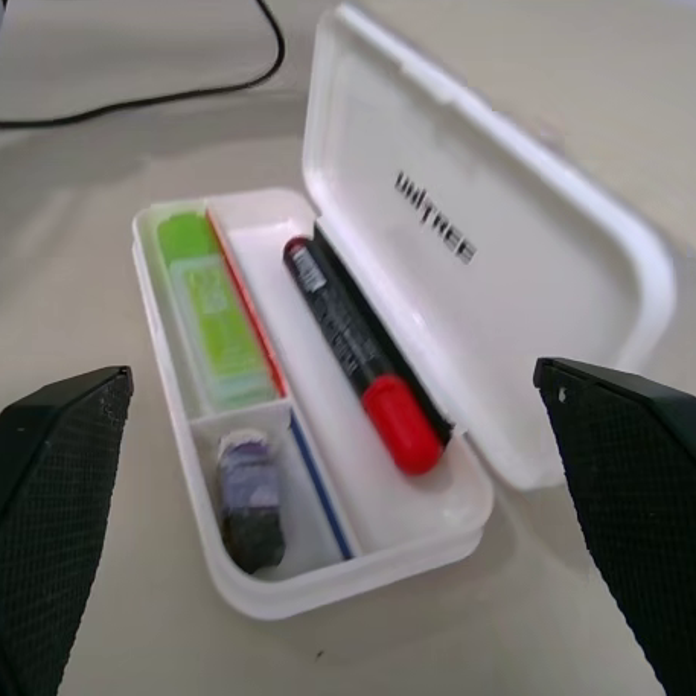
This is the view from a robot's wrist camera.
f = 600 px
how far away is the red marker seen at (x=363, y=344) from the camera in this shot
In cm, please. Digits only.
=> 20.7
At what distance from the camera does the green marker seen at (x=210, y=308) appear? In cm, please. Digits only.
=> 22.5
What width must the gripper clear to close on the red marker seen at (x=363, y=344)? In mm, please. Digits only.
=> 15
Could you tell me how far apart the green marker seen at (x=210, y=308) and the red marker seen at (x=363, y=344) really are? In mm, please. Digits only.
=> 59
